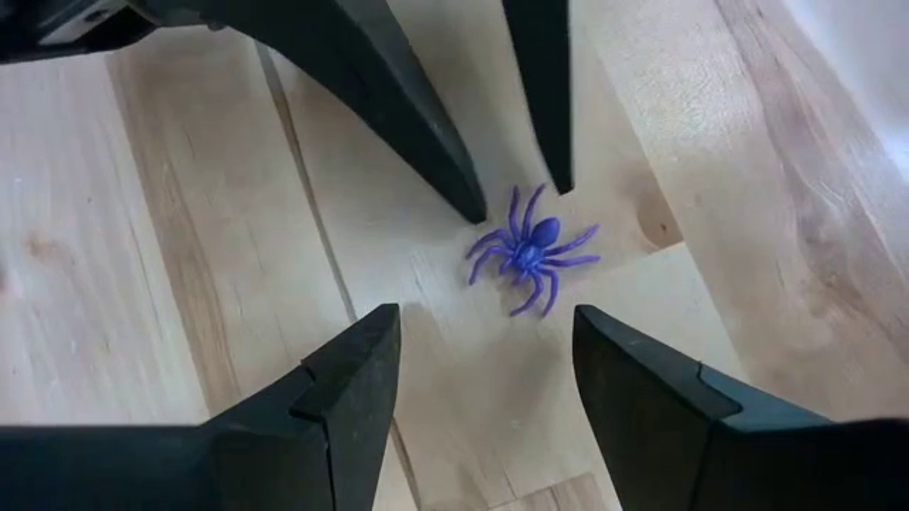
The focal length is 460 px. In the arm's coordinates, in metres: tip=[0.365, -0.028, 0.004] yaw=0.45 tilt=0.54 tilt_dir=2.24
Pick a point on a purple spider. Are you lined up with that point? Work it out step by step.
Purple spider: pixel (533, 256)
Where the gripper would land: (495, 330)
Error right in the image: about 0.010 m
Error up in the image: about 0.018 m
Image right, in the arm's axes = (cos(yaw), sin(yaw)) = (cos(0.45), sin(0.45)) = (0.900, 0.435)
Image up, in the arm's axes = (-sin(yaw), cos(yaw)) = (-0.435, 0.900)
Move = error right * image right + error up * image up = 0.010 * (0.900, 0.435) + 0.018 * (-0.435, 0.900) = (0.001, 0.021) m
Target = tip + move = (0.365, -0.028) + (0.001, 0.021) = (0.366, -0.007) m
Distance to move = sqrt(0.001^2 + 0.021^2) = 0.021 m
Lined up (within 0.02 m)? 0.021 >= 0.02, so no
